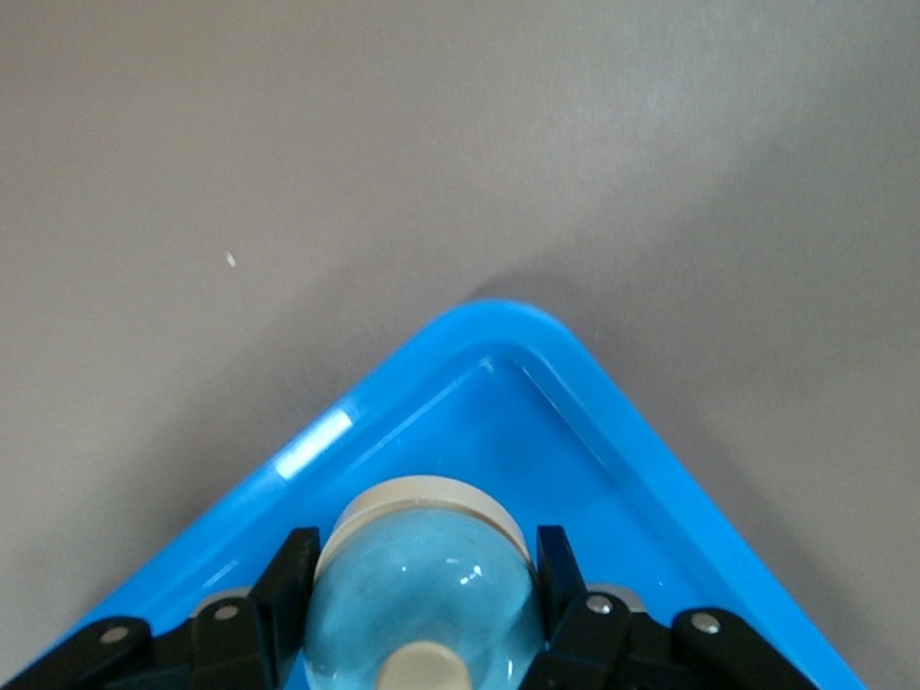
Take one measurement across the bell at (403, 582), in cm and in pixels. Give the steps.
Physical size ≈ 5.1 cm
Edges: (315, 582), (534, 582)
Size in pixels = 534 - 315 = 219 px
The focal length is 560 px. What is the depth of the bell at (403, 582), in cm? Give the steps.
Distance from the camera = focal length · physical size / size in pixels = 560 · 5.1 / 219 = 13.0 cm
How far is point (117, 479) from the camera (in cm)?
24.7
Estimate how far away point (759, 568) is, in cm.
19.2
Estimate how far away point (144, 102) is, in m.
0.23
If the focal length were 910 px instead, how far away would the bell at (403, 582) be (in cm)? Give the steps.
Distance from the camera = focal length · physical size / size in pixels = 910 · 5.1 / 219 = 21.2 cm
